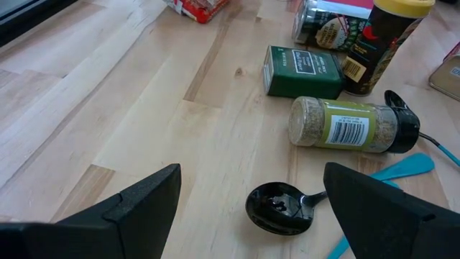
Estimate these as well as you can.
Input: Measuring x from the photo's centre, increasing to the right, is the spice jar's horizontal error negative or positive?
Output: positive
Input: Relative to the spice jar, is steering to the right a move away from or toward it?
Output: toward
